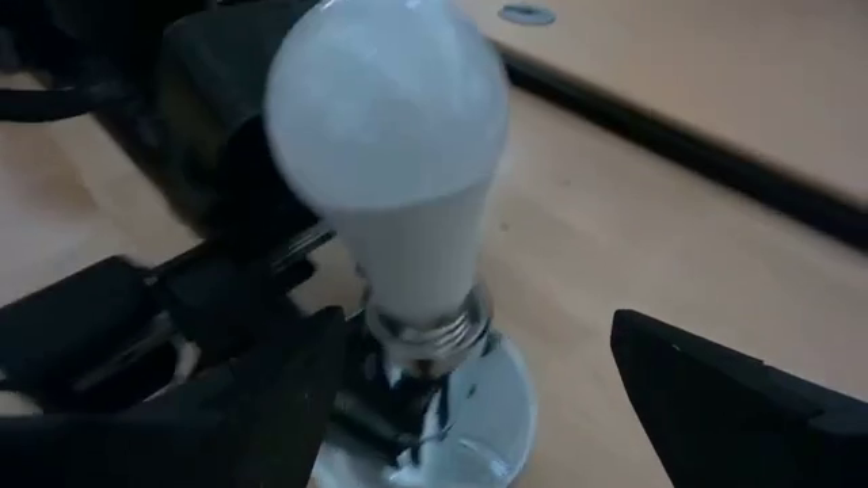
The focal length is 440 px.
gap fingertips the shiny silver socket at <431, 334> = 0.037 meters.
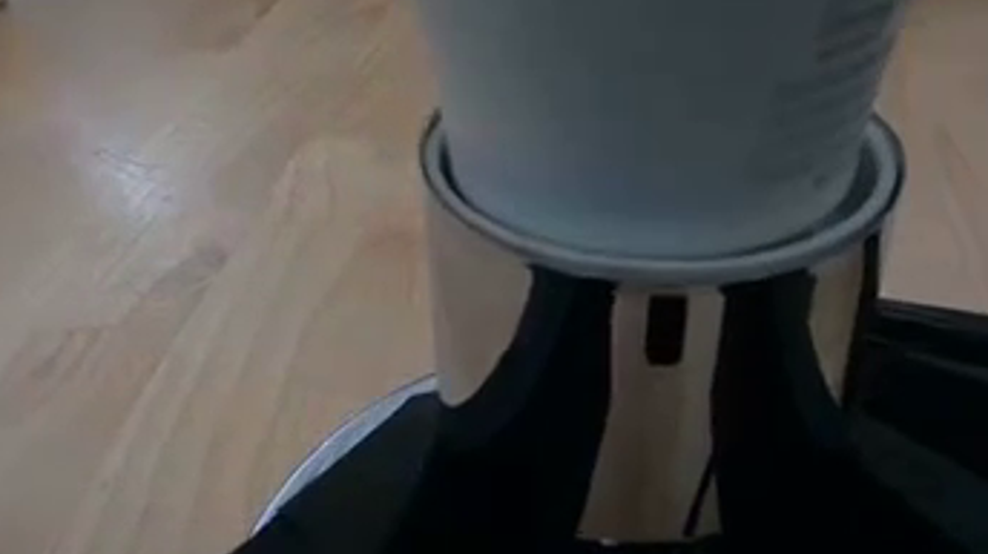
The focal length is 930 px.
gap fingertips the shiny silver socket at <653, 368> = 0.035 meters.
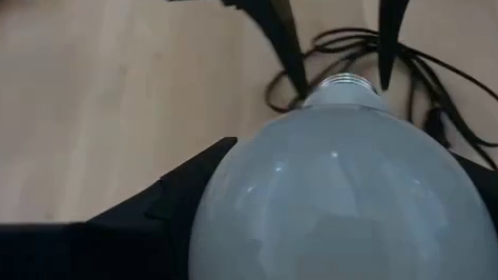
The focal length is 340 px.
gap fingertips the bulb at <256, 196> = 0.044 meters.
